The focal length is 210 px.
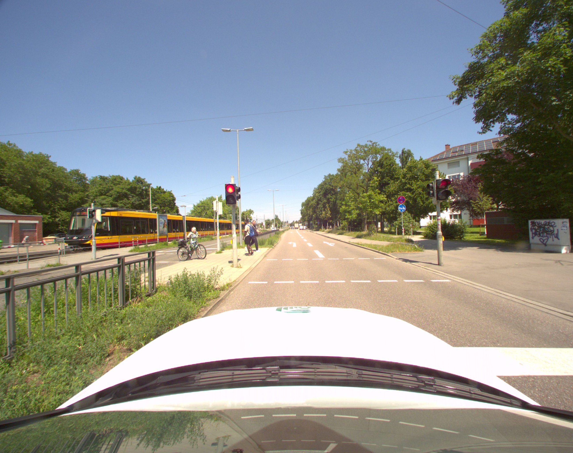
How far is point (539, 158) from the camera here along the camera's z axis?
33.3 ft

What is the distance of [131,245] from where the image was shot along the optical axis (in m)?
19.0

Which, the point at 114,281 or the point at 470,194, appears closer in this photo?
the point at 114,281

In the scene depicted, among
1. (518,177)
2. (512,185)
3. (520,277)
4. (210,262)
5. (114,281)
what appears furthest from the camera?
(512,185)

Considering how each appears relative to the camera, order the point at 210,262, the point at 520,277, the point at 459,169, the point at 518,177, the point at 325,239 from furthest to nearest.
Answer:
the point at 459,169
the point at 325,239
the point at 518,177
the point at 210,262
the point at 520,277

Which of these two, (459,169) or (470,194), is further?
(459,169)

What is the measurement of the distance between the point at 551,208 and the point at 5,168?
77151mm

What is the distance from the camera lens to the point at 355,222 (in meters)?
42.1

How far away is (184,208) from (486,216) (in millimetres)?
28822

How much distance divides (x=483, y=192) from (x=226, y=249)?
17.4 metres

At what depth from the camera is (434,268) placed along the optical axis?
7.32 meters

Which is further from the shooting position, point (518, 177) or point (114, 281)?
point (518, 177)

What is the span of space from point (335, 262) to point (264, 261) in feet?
10.1

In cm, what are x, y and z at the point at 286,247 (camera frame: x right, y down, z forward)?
(-31, 159, 1583)

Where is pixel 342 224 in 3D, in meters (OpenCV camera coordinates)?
(14.33, -0.14, 59.54)

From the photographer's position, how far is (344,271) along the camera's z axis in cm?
707

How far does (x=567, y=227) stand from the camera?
983 centimetres

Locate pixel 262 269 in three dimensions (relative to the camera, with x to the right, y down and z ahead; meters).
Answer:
(-1.00, 1.55, 7.61)

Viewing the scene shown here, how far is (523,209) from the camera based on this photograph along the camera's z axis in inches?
452

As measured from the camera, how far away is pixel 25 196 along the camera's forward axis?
145 ft

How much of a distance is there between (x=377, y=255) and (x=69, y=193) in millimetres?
96747

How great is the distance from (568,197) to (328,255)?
1083cm

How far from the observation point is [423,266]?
306 inches
